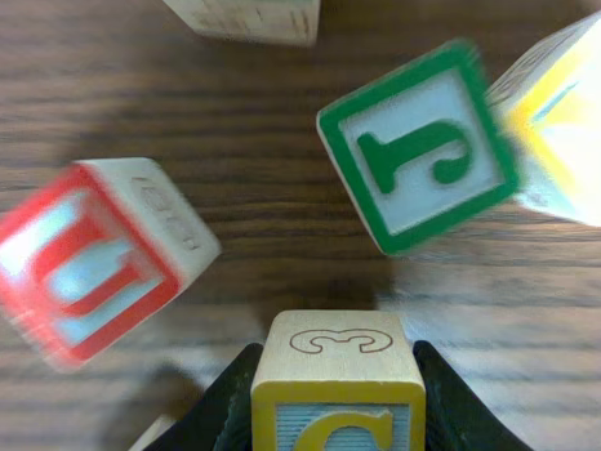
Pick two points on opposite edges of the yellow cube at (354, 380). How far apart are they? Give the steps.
Actual size ≈ 2.9 cm
Opposite edges: (254, 380), (422, 380)
Apparent size = 422 - 254 = 168 px
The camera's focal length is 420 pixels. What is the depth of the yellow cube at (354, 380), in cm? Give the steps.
Distance = focal length × actual size / apparent size = 420 × 2.9 / 168 = 7.2 cm
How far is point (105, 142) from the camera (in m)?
0.103
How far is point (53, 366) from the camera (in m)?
0.111
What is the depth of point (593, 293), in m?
0.114
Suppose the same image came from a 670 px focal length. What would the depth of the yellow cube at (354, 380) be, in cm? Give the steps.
Distance = focal length × actual size / apparent size = 670 × 2.9 / 168 = 11.6 cm
